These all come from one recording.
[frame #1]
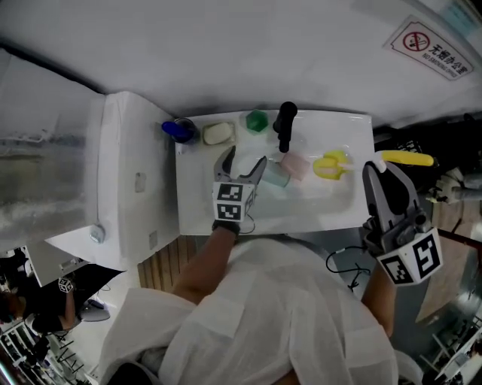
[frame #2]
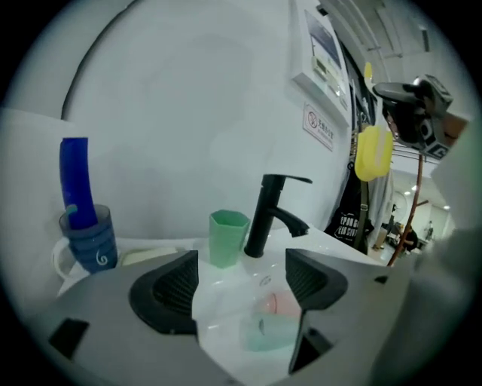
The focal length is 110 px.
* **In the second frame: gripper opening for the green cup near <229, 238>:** 5.9 cm
